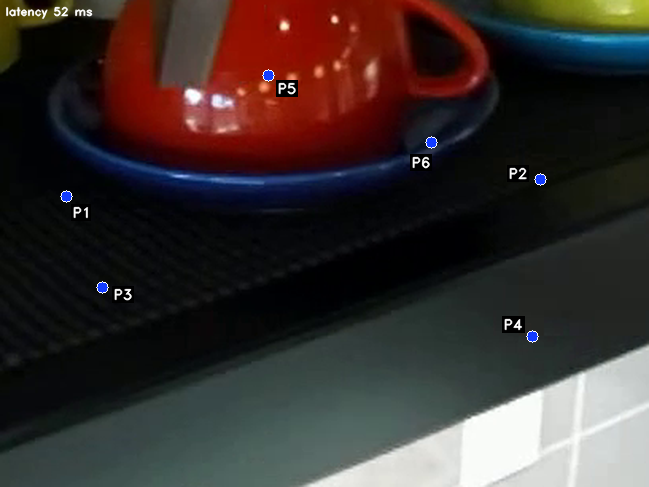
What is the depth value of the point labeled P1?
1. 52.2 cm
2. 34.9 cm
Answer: 2. 34.9 cm
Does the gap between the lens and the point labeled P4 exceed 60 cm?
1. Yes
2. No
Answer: 2. No
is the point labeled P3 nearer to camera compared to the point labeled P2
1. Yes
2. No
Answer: 1. Yes
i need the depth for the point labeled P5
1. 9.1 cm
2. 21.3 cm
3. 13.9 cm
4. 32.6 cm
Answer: 4. 32.6 cm
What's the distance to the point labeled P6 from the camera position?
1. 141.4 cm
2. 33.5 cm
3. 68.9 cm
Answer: 2. 33.5 cm
